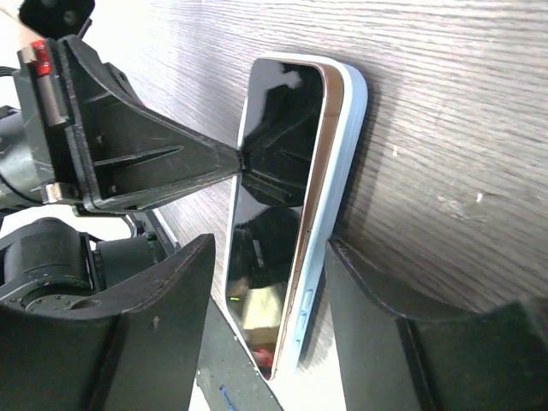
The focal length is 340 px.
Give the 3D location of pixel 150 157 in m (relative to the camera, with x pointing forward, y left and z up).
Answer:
(0.189, 0.071, 0.027)

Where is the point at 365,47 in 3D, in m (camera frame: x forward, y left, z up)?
(0.133, -0.036, 0.063)

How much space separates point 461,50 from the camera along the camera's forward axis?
0.339 ft

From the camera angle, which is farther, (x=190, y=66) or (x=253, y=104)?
(x=190, y=66)

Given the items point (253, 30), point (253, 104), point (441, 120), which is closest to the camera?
point (441, 120)

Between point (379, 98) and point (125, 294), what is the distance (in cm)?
11.1

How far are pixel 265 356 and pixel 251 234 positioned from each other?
0.07 meters

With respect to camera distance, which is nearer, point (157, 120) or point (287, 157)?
point (287, 157)

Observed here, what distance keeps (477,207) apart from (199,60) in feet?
0.75

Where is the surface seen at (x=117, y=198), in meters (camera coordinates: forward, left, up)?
(0.180, 0.085, 0.004)

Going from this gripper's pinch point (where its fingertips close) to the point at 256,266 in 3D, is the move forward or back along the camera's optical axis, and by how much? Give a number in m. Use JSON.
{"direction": "forward", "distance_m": 0.036}

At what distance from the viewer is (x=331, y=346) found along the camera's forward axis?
16.5cm

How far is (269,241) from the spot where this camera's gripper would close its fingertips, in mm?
22

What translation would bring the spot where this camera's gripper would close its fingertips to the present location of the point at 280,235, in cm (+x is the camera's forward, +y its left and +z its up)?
(1.2, -0.5, 0.4)

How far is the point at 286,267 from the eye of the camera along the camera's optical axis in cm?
16.0

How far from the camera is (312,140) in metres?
0.13

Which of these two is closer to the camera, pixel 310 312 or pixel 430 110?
pixel 430 110

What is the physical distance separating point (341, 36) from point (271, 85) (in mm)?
38

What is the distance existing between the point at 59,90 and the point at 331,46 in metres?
0.14

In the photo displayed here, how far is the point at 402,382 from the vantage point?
0.07 m

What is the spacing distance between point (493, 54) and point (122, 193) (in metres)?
0.18

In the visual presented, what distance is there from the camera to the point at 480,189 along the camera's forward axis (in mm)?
103

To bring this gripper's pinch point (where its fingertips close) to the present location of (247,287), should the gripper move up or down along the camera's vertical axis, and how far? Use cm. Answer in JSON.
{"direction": "down", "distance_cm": 3.0}

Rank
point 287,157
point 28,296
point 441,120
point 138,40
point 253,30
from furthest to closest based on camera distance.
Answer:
point 138,40 → point 28,296 → point 253,30 → point 287,157 → point 441,120

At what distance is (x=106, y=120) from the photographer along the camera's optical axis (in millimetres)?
191

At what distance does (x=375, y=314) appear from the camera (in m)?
0.08

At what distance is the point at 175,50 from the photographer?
0.989 ft
